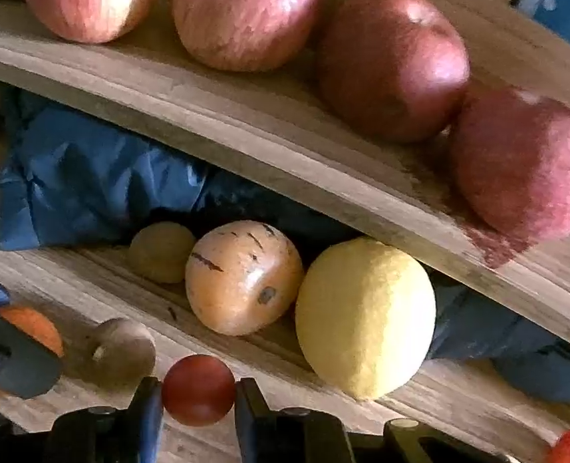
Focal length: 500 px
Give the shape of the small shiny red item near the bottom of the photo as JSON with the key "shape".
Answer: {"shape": "round"}
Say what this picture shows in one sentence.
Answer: Several round, fruit-like objects sit on wooden surfaces, with dark gripper parts visible along the bottom edge.
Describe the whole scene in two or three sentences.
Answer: A pale wooden board runs diagonally across the view, with a row of large reddish fruits above it. Below it, a yellow fruit-like object, a speckled orange one and some smaller brownish ones rest on a wooden surface in front of dark blue material. Dark gripper parts and a small shiny red ball-like item are at the bottom.
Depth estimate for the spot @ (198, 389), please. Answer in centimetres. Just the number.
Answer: 13.6
